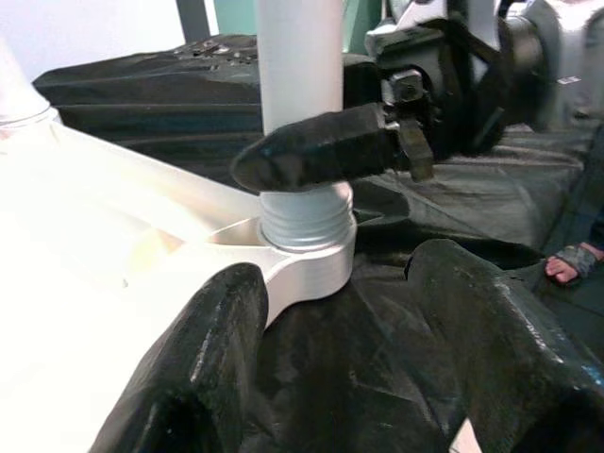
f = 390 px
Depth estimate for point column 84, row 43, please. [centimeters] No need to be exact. 55
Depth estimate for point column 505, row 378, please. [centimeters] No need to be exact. 6
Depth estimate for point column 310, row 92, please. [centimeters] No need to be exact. 16
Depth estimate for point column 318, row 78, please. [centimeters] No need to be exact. 16
